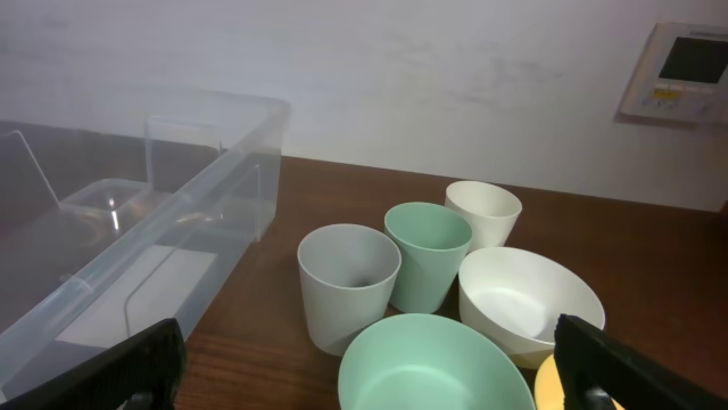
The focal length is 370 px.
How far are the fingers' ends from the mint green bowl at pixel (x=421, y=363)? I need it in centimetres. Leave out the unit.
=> 20.8
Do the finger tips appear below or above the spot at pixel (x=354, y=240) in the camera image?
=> below
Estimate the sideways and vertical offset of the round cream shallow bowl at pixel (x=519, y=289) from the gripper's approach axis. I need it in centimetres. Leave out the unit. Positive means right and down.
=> [15.6, 15.9]
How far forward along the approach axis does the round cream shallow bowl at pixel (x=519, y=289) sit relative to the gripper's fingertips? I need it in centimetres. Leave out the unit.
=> 22.7
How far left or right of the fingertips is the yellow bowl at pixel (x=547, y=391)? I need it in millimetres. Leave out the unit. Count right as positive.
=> 118
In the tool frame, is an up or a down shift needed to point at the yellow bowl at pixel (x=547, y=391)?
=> down
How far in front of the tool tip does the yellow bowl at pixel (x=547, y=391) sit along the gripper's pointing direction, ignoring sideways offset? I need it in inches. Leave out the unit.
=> 3.6
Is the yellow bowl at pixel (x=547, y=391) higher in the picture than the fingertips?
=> no
